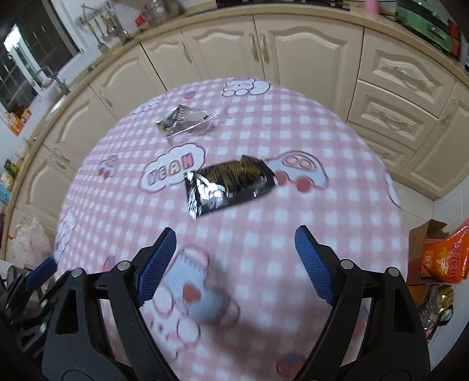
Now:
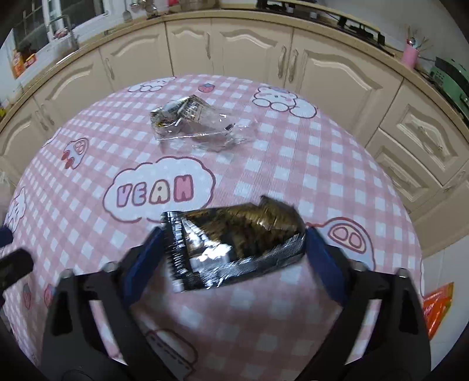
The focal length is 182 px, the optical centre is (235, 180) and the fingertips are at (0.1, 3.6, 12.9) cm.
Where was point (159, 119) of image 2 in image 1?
[163, 126]
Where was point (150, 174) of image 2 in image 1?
[166, 160]
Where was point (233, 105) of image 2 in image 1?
[209, 101]
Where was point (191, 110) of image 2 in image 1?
[180, 115]
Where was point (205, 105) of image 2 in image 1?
[188, 109]
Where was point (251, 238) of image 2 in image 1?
[233, 180]
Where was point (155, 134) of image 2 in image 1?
[163, 136]
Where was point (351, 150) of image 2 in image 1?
[297, 105]
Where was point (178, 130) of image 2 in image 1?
[177, 129]
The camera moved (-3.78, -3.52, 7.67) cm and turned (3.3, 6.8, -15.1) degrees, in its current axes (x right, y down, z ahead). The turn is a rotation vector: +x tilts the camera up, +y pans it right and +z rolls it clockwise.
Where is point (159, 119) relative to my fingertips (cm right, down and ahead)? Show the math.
Match in image 1: (163, 126)
Lens distortion: too large to triangulate
Depth by eye ≈ 14.7 cm
Right of the camera ≈ -6.9 cm
Down from the camera ≈ -5.5 cm
Offset = (right, down, depth) − fingertips = (-6.9, -5.5, 14.7) − (0.1, 3.6, 12.9) = (-7.0, -9.1, 1.8) cm
Between the fingers? no
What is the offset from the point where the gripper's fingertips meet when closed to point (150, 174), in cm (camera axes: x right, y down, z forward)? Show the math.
Match in image 1: (166, 160)
Lens distortion: too large to triangulate
Depth by eye ≈ 13.9 cm
Right of the camera ≈ -7.1 cm
Down from the camera ≈ -0.5 cm
Offset = (right, down, depth) − fingertips = (-7.1, -0.5, 13.9) − (0.1, 3.6, 12.9) = (-7.2, -4.1, 1.0) cm
Between the fingers? no
